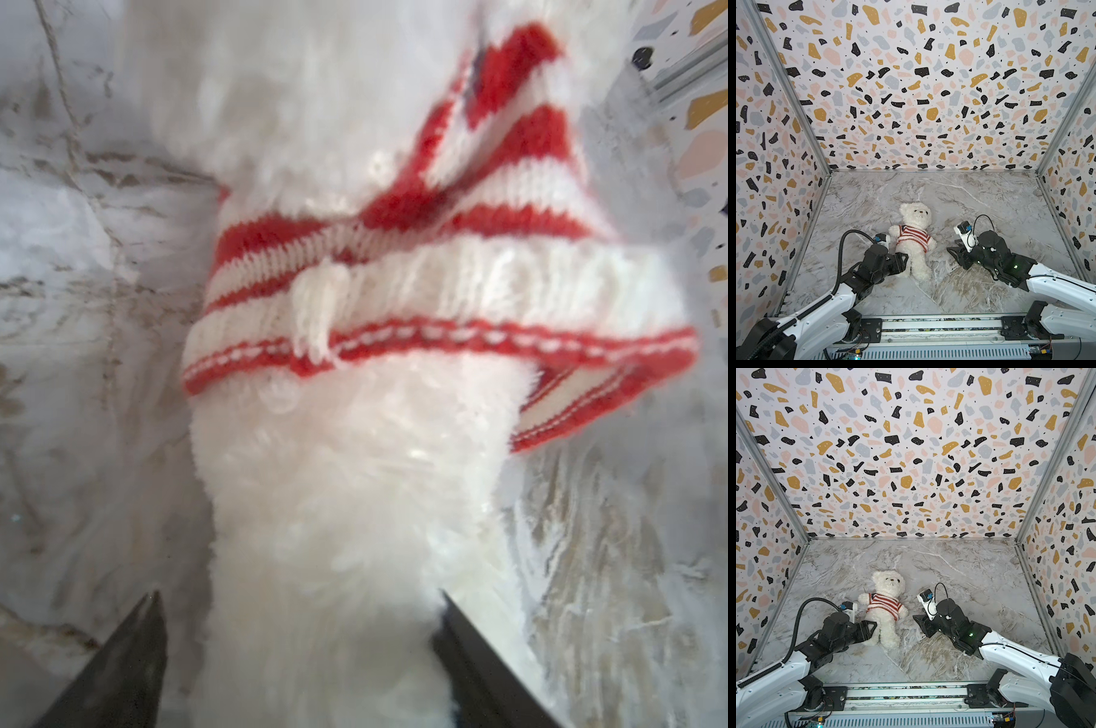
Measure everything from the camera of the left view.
From this vantage point, how far off is the hem at <441, 296> (cm)?
7.6 cm

What's the distance from my viewpoint to the spot at pixel <3, 77> (cm)?
11.3 cm

From the camera, how far is the spot at pixel <103, 75> (cm)?
13.6 cm

depth of the spot at pixel <15, 273>
Give it in cm.
10.4 cm

